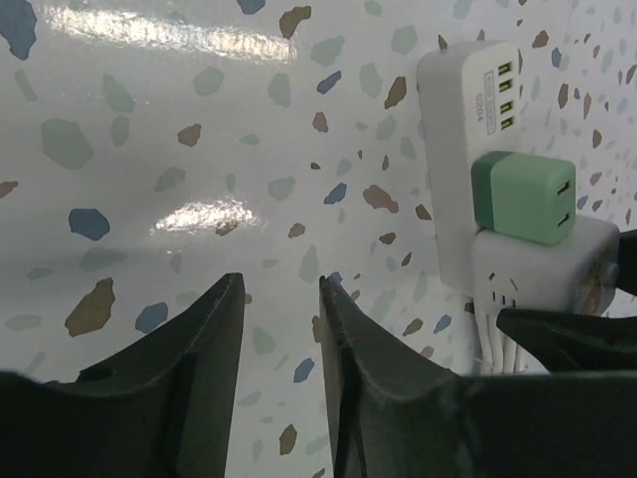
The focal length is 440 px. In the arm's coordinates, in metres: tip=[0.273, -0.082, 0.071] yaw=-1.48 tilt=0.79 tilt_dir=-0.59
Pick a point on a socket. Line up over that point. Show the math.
Socket: at (462, 149)
Going straight down, the gripper lands at: (209, 232)
Offset right in the picture ≈ 0.137 m
Offset up in the picture ≈ 0.032 m
Picture right, in the arm's axes = (cos(yaw), sin(yaw)) = (cos(-1.48), sin(-1.48)) = (0.091, -0.996)
Picture up, in the arm's axes = (-sin(yaw), cos(yaw)) = (0.996, 0.091)
Move = offset right × picture right + offset up × picture up = 0.137 × (0.091, -0.996) + 0.032 × (0.996, 0.091) = (0.044, -0.134) m
New position = tip + move = (0.273, -0.082) + (0.044, -0.134) = (0.317, -0.216) m
Length of the move = √(0.044² + (-0.134)²) = 0.141 m
Lined up before moving (within 0.02 m)? 0.141 ≥ 0.02, so no
